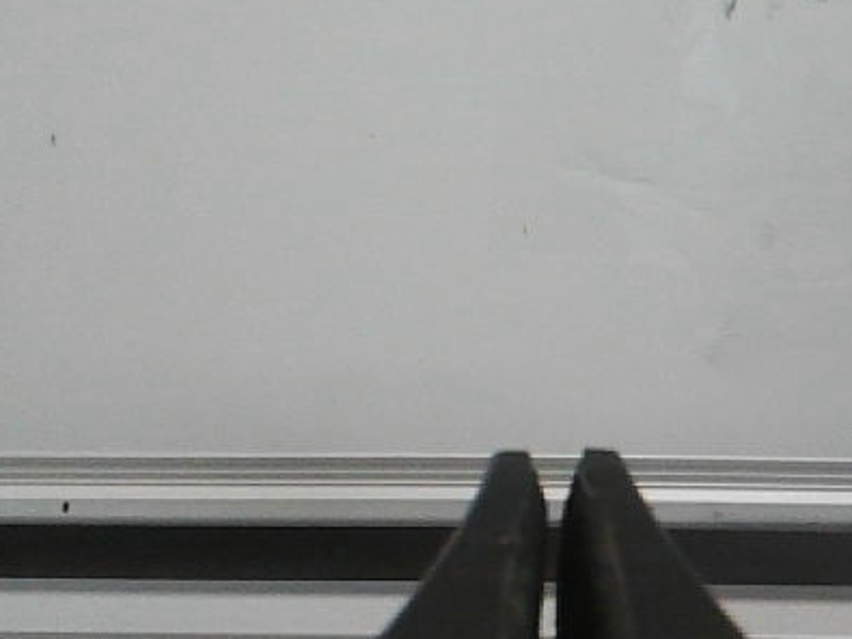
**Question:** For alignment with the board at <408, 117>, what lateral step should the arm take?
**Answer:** left by 3.1 cm

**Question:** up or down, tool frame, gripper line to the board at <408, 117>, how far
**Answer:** up by 1.1 cm

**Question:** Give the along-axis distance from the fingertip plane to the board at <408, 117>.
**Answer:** 13.4 cm

